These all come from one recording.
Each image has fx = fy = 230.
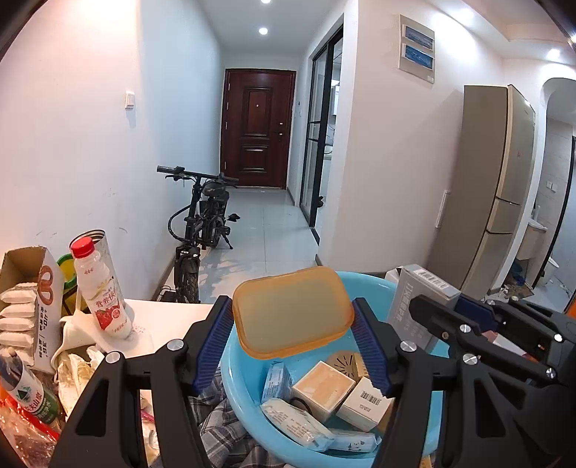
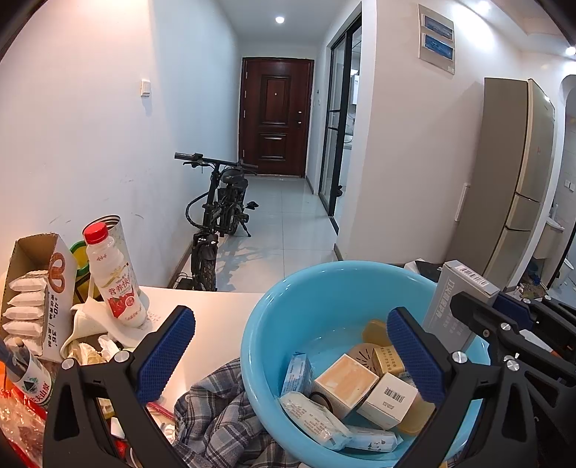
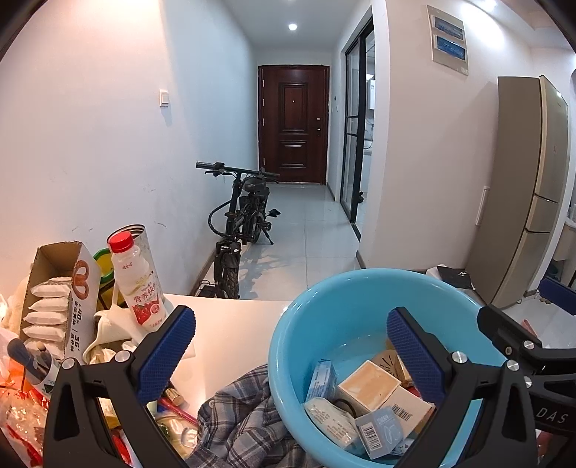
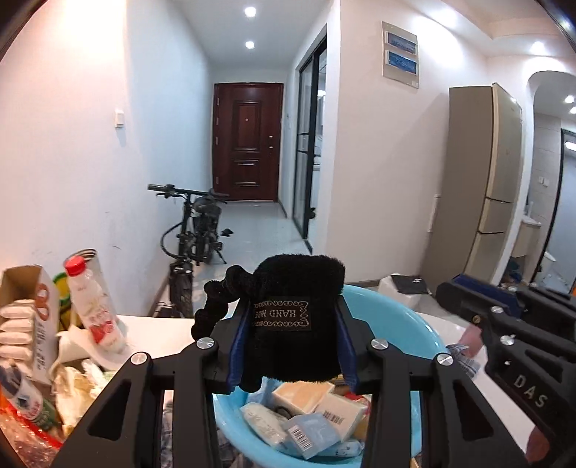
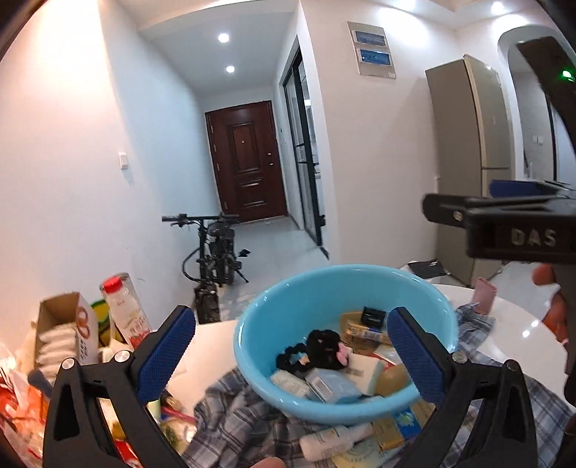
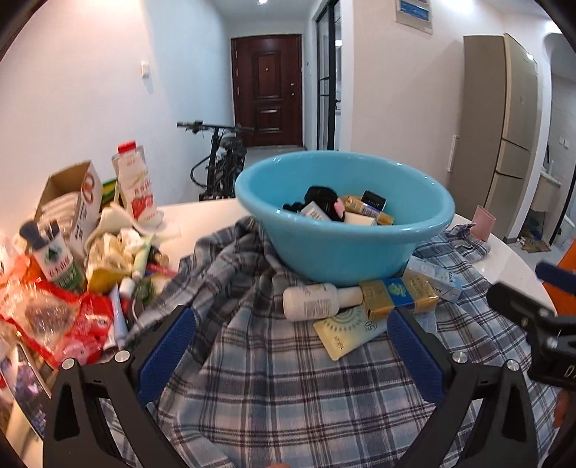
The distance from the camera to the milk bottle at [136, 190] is 36.6 cm.
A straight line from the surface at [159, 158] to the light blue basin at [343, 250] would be 139.1 cm long.
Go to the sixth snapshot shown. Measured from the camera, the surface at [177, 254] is 35.5 cm away.
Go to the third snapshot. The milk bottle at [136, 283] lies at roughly 28.3 cm from the camera.
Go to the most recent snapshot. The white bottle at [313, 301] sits 23.0 cm from the camera.
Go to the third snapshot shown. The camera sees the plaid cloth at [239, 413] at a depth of 21.2 cm.
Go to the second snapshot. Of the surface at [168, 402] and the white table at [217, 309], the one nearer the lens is the surface at [168, 402].
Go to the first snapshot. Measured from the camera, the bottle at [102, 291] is 25.5 cm away.
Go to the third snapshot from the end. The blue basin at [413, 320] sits 28.0 cm from the camera.
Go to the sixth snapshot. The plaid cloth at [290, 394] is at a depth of 17.5 cm.
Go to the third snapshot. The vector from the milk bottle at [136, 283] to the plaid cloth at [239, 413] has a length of 23.4 cm.
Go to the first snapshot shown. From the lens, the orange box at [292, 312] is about 10.2 cm away.
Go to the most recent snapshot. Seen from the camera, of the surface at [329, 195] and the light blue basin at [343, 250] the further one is the surface at [329, 195].
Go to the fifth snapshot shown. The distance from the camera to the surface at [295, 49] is 161.4 cm.
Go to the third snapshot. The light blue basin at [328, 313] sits 29.6 cm from the camera.
